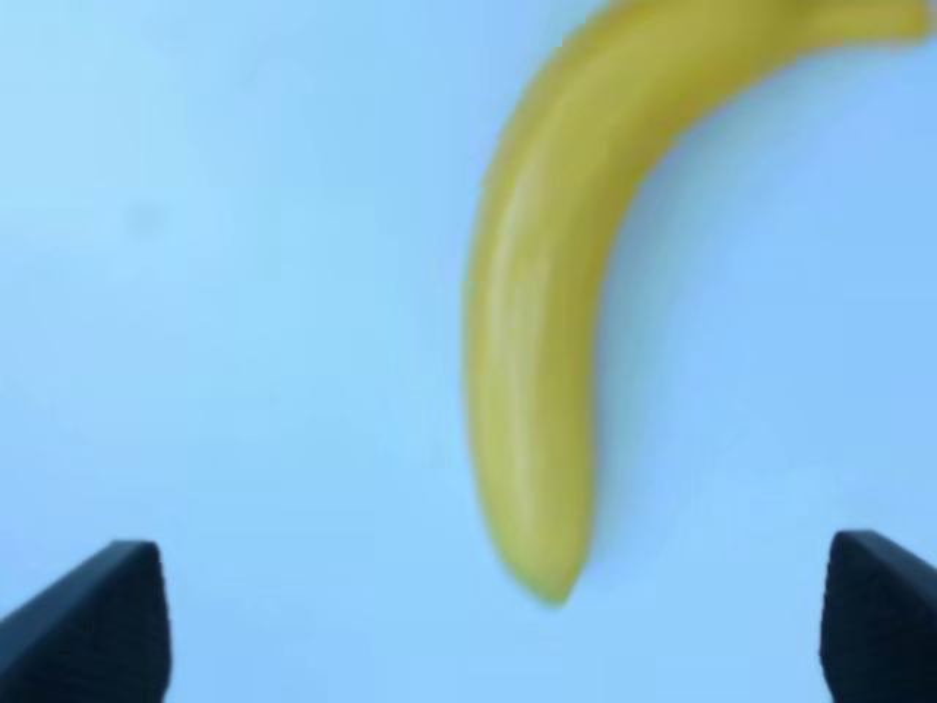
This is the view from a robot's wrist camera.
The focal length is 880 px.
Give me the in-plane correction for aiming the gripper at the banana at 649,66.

Right by 3.9 cm, up by 5.8 cm.

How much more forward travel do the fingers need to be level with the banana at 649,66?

Roughly 11.9 cm.

